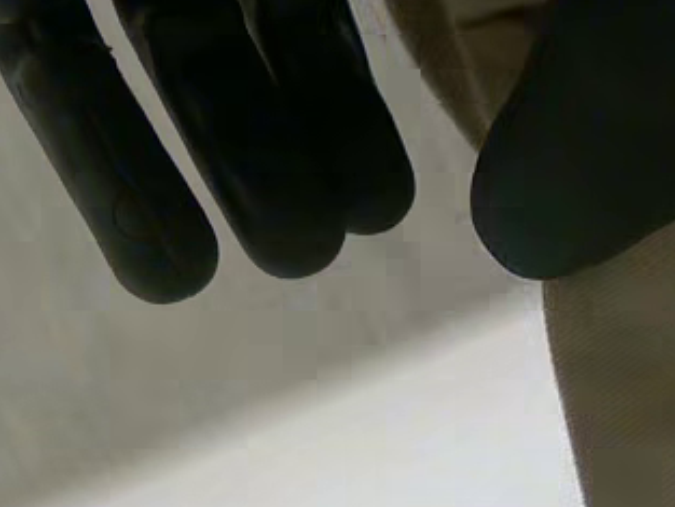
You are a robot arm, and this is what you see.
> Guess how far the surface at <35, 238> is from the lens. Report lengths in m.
Roughly 0.652 meters.
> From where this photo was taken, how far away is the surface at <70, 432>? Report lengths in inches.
Roughly 26.7 inches.
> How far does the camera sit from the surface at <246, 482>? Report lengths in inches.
Roughly 20.1 inches.
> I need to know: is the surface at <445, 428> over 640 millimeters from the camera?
No.
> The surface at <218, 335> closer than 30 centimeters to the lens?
No.
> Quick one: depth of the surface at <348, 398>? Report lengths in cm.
Roughly 58.0 centimeters.
